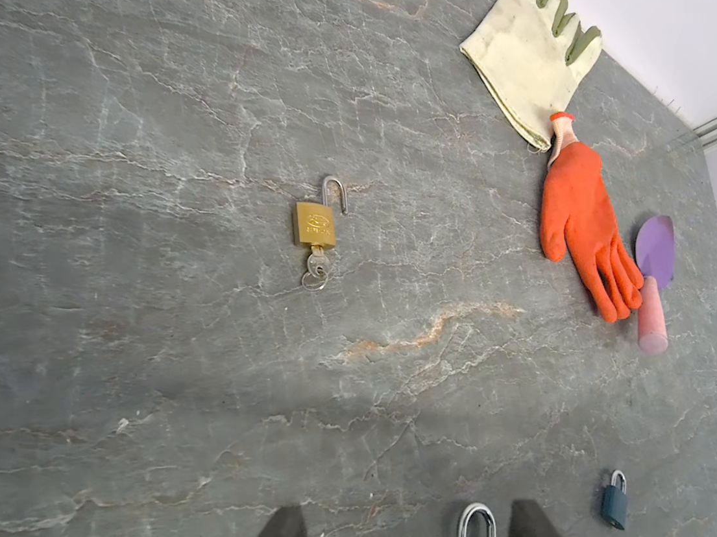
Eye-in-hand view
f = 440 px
(1) Should the camera pan right to bring the smaller blue padlock near [614, 503] to the centre of the shot?
Solution: yes
(2) Should I tell a person facing the camera to turn to their left from the brass padlock near [315, 224] to find the smaller blue padlock near [614, 503]?
Solution: yes
